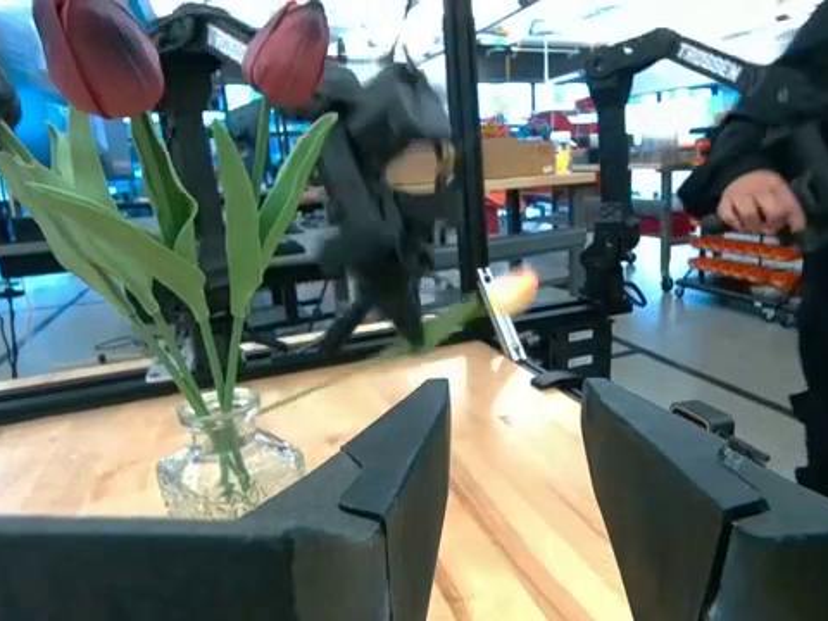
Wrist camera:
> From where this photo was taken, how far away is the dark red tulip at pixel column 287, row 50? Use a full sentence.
The camera is separated from the dark red tulip at pixel column 287, row 50 by 9.7 inches.
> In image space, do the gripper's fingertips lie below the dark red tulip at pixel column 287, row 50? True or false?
True.
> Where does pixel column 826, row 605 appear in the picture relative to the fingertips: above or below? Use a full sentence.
In the picture, pixel column 826, row 605 is below the fingertips.
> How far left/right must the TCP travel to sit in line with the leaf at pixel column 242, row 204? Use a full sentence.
With respect to the gripper tips, the lateral displacement of the leaf at pixel column 242, row 204 is 4.6 inches left.
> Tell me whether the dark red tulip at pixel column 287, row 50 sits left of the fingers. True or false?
true
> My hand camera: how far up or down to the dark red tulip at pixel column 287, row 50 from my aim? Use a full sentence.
The vertical component of the dark red tulip at pixel column 287, row 50's offset from the gripper axis, in the wrist image, is 3.2 inches up.
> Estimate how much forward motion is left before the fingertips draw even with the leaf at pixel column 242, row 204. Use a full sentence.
Along the tool axis, the leaf at pixel column 242, row 204 sits beyond the tool tip by 6.7 inches.
